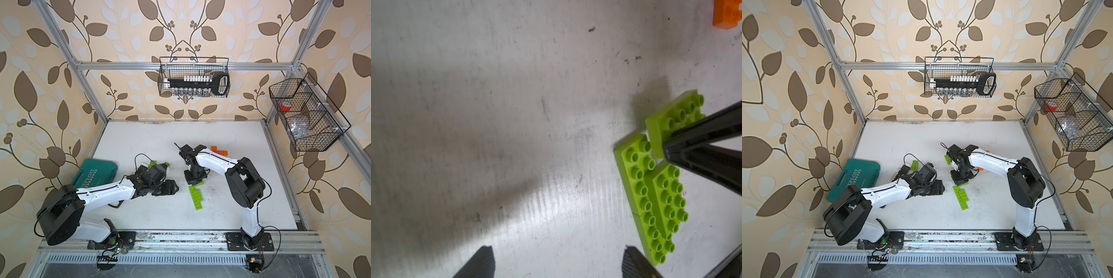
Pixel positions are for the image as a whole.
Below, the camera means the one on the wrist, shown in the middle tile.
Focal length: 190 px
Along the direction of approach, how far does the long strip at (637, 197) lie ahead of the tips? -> 6.8 centimeters
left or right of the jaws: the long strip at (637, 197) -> right
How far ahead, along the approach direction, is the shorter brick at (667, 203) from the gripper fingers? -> 6.8 centimeters
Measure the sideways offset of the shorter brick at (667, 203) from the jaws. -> right by 9.7 centimeters
